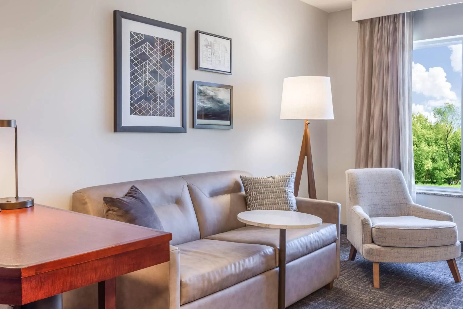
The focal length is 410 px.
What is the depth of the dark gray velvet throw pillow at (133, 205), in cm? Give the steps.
Edge pixels: (103, 207), (160, 220)
Real size: about 30.1 cm
Size in pixels = sqrt((160 - 103)^2 + (220 - 207)^2) = 58 px
Distance from the camera = focal length * real size / size in pixels = 410 * 30.1 / 58 = 212.8 cm
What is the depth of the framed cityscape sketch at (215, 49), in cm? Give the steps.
Edge pixels: (212, 33), (212, 72)
Real size: about 31.6 cm
Size in pixels = 72 - 33 = 39 px
Distance from the camera = focal length * real size / size in pixels = 410 * 31.6 / 39 = 332.2 cm
